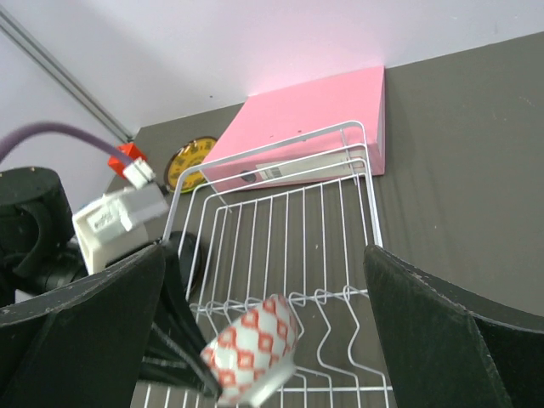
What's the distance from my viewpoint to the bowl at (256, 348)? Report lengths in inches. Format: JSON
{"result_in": 10.4}
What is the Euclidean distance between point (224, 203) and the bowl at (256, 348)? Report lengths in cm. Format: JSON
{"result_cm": 39.5}
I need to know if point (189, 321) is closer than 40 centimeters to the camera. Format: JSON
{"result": true}
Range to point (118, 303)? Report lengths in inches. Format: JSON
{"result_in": 4.0}
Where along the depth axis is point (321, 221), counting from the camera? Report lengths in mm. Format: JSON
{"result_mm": 529}
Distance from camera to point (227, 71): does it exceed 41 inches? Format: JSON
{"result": false}
